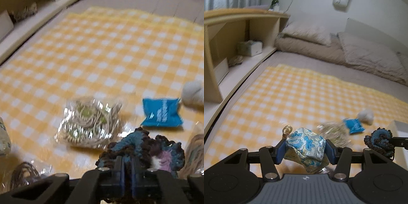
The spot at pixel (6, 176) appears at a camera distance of 0.265 m.
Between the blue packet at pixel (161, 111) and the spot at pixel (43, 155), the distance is 0.190 m.
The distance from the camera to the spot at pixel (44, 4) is 0.703 m.
